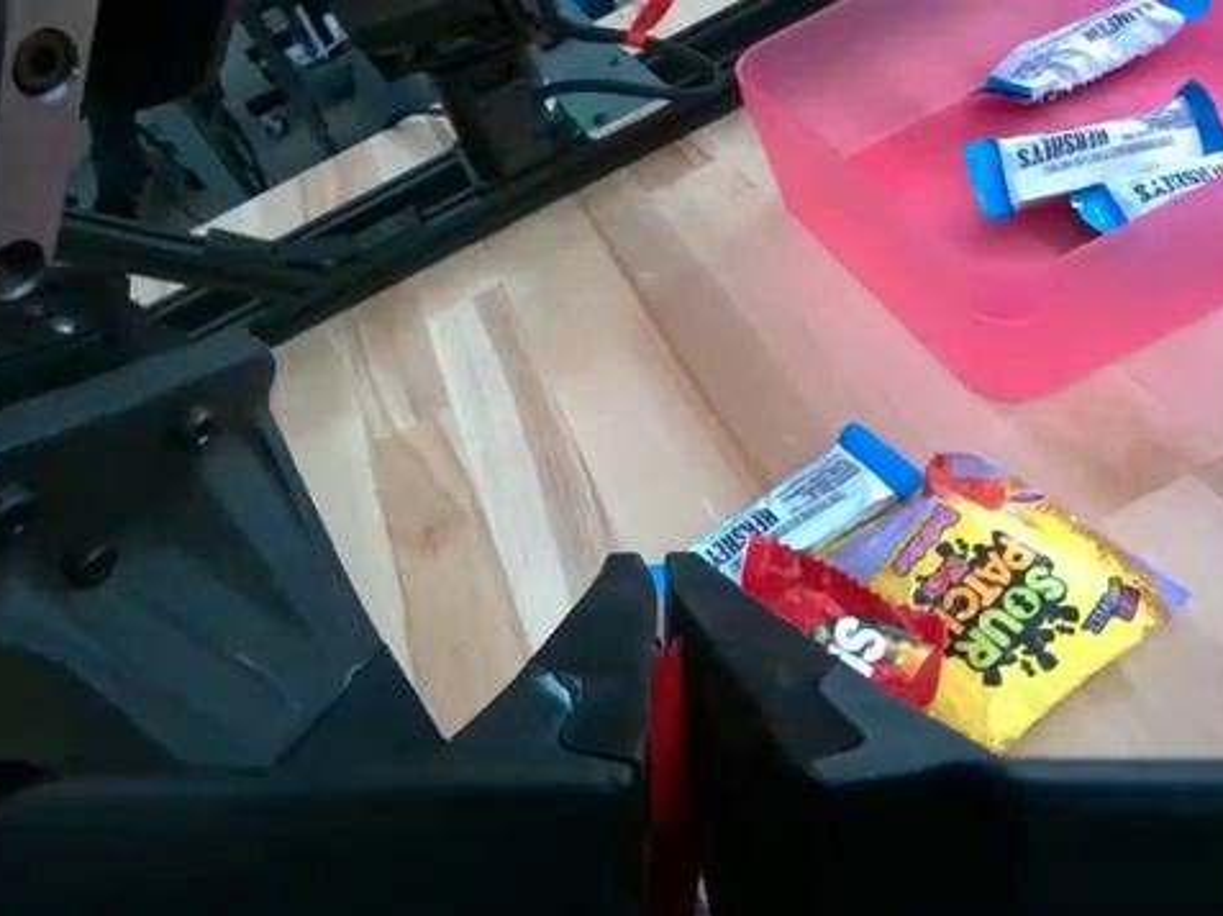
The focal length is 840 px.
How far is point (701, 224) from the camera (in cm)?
40.0
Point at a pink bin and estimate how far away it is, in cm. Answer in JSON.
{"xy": [1026, 296], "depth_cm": 23.8}
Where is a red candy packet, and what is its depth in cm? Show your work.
Position in the image: (885, 637)
Endpoints: (745, 571), (940, 669)
Span in the image = sqrt((940 - 745)**2 + (669 - 571)**2) = 218 px
True span ~ 6.1 cm
Distance = focal length * true span / span in the image = 840 * 6.1 / 218 = 23.5 cm
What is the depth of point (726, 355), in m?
0.341
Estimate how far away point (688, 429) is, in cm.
32.3
